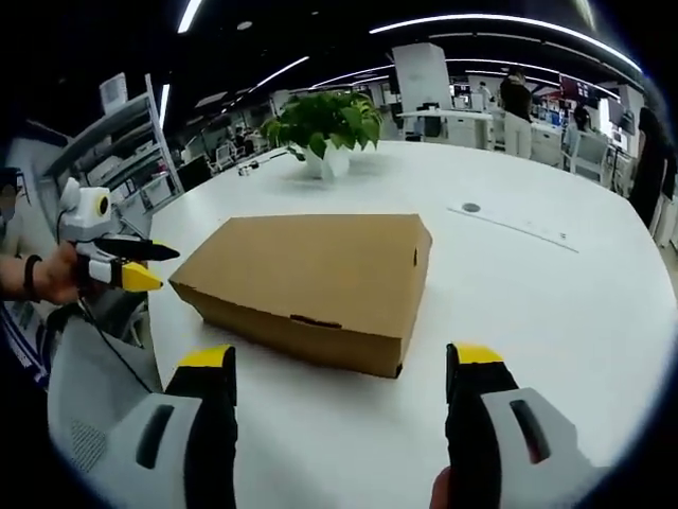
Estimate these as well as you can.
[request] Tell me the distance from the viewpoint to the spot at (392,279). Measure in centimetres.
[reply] 16.4 centimetres
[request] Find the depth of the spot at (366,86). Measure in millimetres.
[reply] 4706 millimetres
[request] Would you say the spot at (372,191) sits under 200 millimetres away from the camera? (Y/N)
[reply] N
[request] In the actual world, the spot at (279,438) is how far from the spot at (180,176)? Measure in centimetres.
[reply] 276.6 centimetres
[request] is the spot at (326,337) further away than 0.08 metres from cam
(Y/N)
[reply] Y
